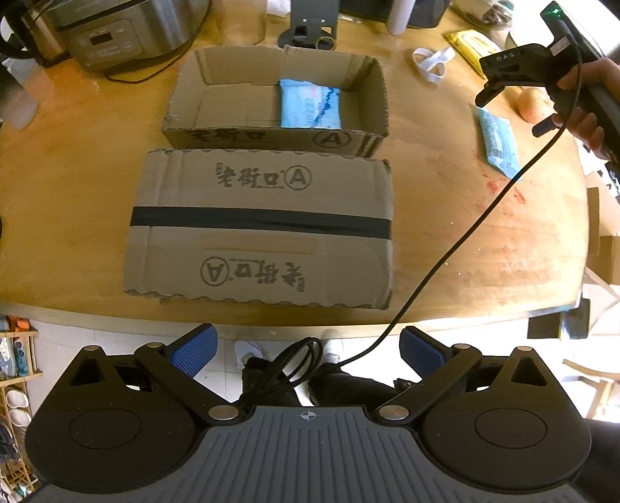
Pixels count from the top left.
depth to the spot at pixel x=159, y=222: 213mm
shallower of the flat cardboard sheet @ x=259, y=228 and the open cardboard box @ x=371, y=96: the flat cardboard sheet
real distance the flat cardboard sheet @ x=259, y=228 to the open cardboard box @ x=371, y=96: 213mm
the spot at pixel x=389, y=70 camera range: 364mm
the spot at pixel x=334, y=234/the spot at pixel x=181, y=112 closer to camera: the spot at pixel x=334, y=234
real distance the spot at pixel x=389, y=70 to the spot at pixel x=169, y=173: 362mm
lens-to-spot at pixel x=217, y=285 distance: 211mm
